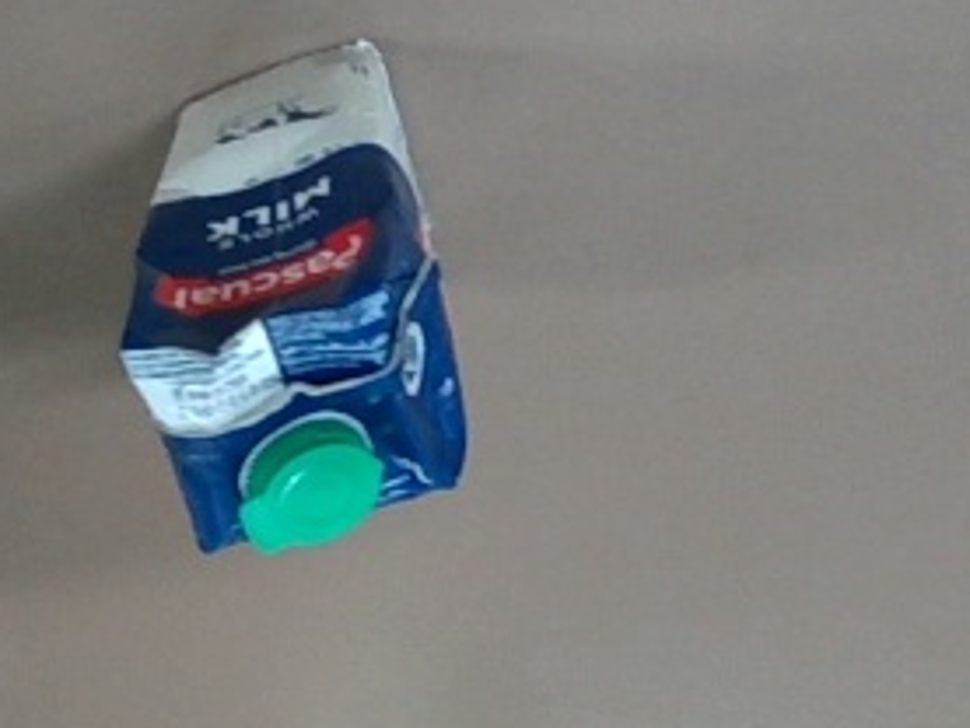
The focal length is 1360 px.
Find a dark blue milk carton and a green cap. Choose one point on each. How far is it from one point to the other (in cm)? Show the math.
Dark blue milk carton: pixel (292, 369), depth ~ 30.7 cm
Green cap: pixel (316, 474), depth ~ 31.5 cm
Difference in the image plane ~ 2.5 cm
Depth difference = 31.5 - 30.7 = 0.8 cm
Distance = sqrt(difference in the image plane**2 + depth difference**2) = sqrt(2.5**2 + 0.8**2) = 2.6 cm
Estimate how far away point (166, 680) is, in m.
0.591
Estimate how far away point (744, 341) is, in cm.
53.8
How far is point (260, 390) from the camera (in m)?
0.307
